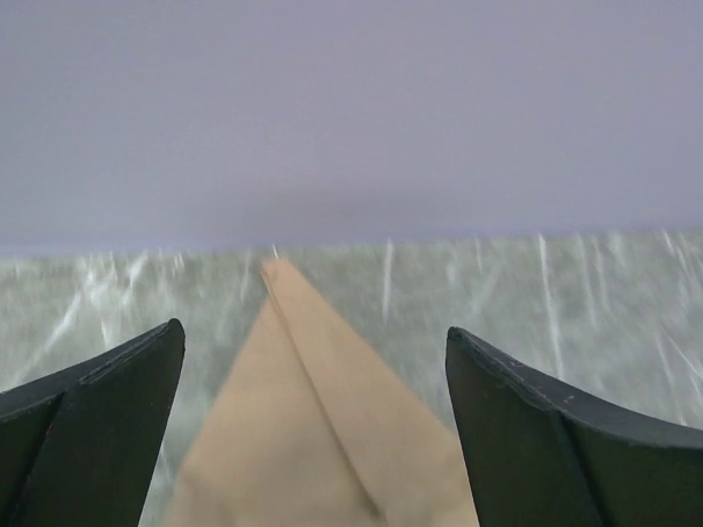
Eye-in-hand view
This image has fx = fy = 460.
> Please estimate how far the tan fabric @ x=316, y=459 lies ahead of the gripper tips along its pointing axis.
1.0 centimeters
